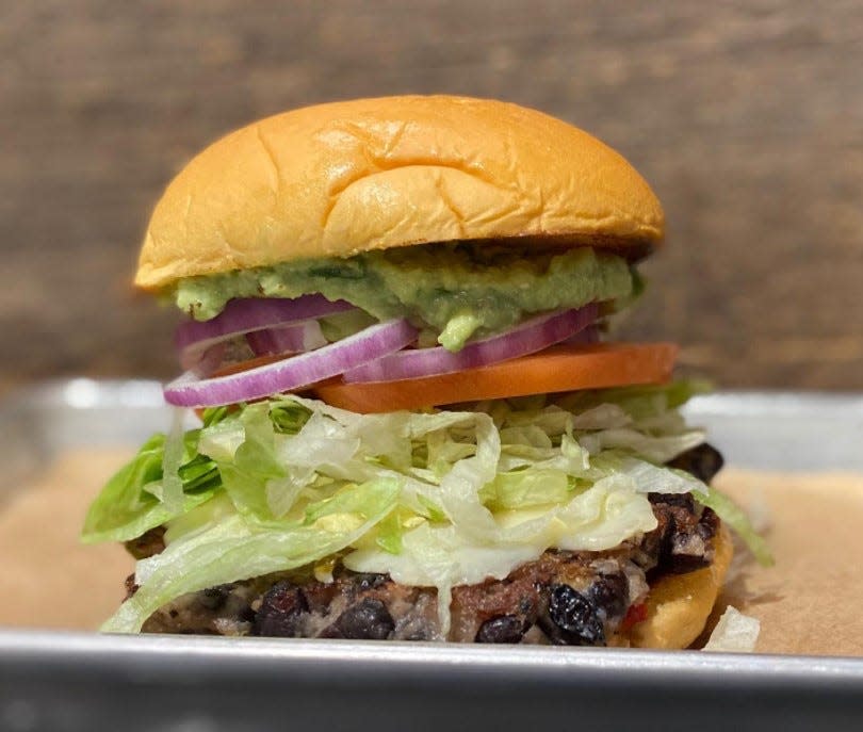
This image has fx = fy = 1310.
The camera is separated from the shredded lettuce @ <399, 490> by 9.7 in.
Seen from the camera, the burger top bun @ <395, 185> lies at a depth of 9.4 in.
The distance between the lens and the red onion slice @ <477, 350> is 9.8 in.
